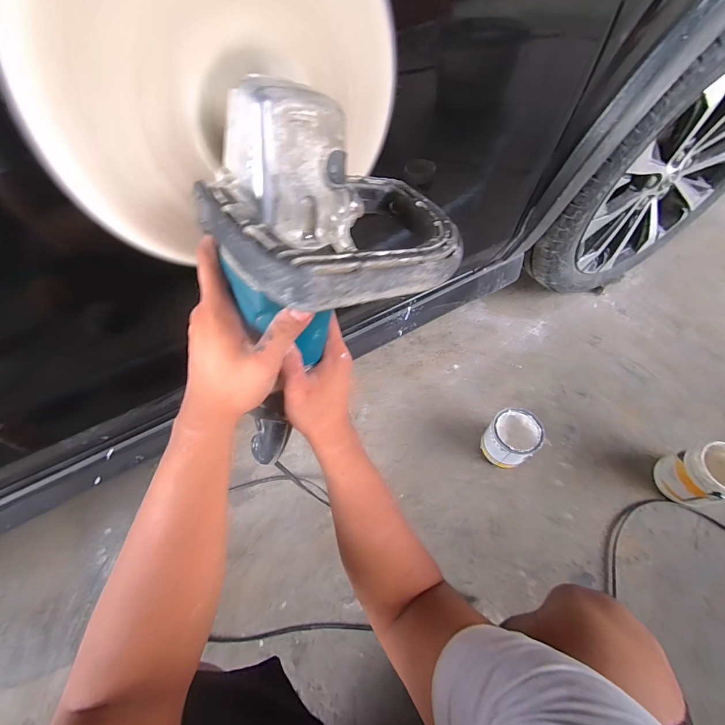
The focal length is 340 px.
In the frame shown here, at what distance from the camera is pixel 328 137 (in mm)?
211

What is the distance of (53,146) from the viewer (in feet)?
0.68

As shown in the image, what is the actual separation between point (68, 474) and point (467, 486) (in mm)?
738

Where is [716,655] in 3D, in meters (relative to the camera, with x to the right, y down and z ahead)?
(0.627, 0.519, 0.597)

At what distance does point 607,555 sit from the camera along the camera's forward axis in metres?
0.67

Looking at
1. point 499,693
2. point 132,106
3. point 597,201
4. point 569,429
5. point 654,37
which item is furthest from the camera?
point 569,429

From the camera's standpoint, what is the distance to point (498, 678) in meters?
0.25

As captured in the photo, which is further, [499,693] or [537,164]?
[537,164]

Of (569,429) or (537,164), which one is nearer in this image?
(537,164)

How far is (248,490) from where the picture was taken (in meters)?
0.78

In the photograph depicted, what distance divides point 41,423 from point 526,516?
1.17m

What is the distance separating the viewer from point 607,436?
780mm

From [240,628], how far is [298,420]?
23.84 inches

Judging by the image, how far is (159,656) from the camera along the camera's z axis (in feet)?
0.82

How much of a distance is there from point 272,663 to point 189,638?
256 millimetres

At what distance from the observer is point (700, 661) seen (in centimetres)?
59.8

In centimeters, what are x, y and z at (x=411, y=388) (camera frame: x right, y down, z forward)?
(12.7, 6.7, 87.9)

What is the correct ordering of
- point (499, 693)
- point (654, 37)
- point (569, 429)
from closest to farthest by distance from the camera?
1. point (499, 693)
2. point (654, 37)
3. point (569, 429)

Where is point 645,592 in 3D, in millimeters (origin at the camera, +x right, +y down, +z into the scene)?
(539, 439, 642)

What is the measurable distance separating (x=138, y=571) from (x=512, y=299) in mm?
1004

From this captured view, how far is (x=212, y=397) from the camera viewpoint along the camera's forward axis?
0.26m

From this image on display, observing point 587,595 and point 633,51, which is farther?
point 633,51

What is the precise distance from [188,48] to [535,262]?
0.77 metres
